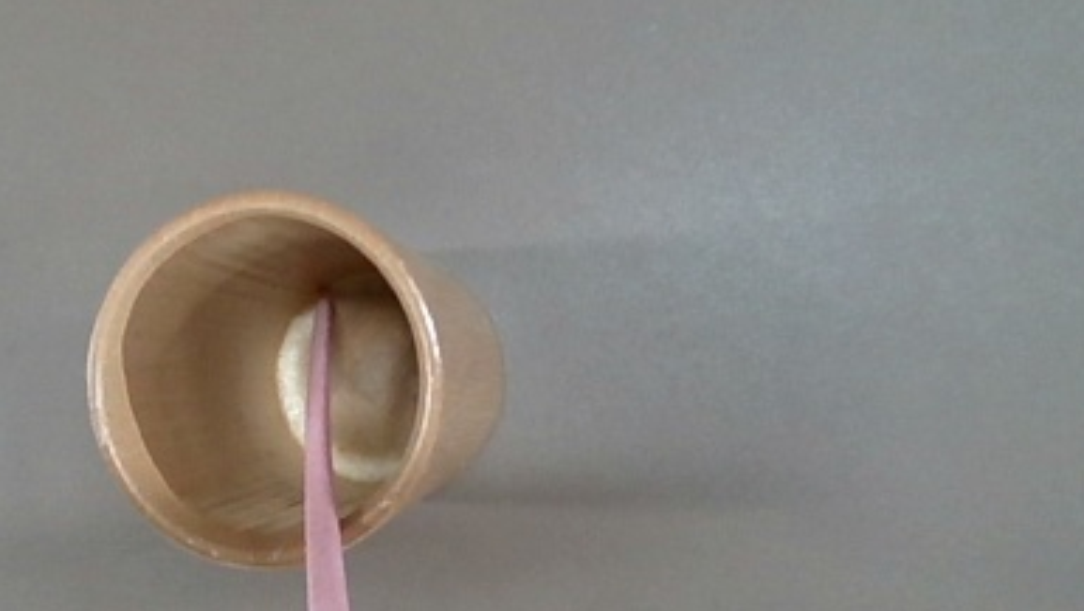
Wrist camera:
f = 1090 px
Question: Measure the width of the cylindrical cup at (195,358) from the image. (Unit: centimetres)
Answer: roughly 8.5 centimetres

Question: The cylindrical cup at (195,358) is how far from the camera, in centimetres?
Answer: roughly 29.7 centimetres

